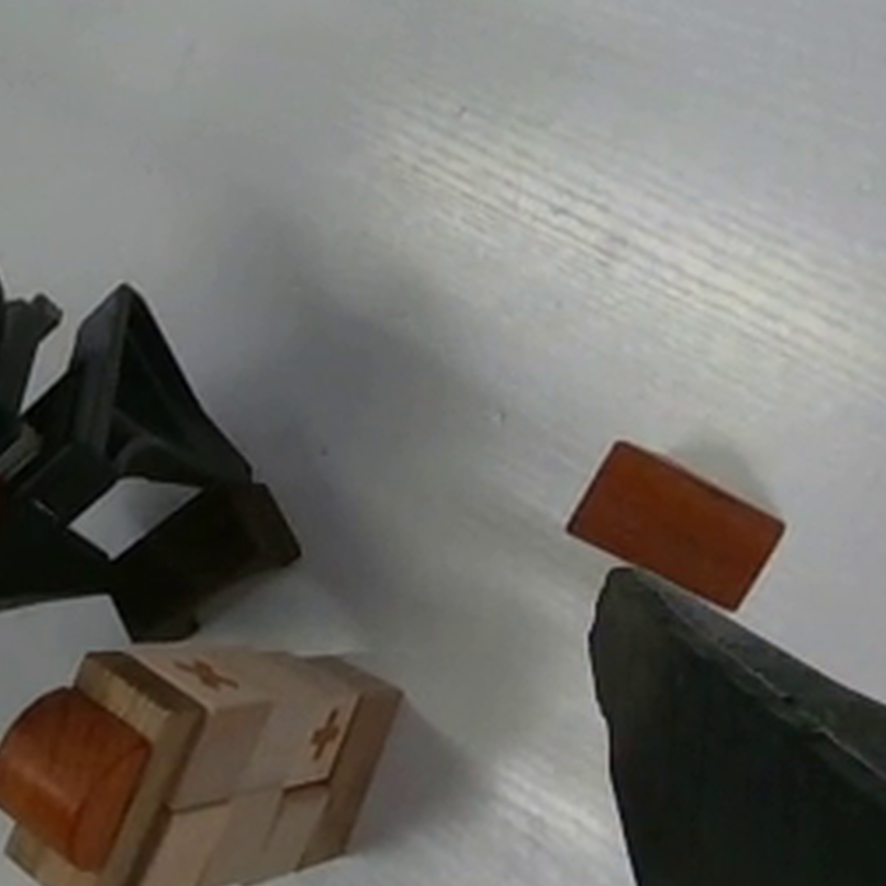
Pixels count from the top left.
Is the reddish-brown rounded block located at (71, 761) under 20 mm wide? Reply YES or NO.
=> NO
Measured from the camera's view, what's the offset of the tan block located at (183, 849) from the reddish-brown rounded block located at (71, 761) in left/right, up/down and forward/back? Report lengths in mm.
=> right 25 mm, down 30 mm, forward 29 mm
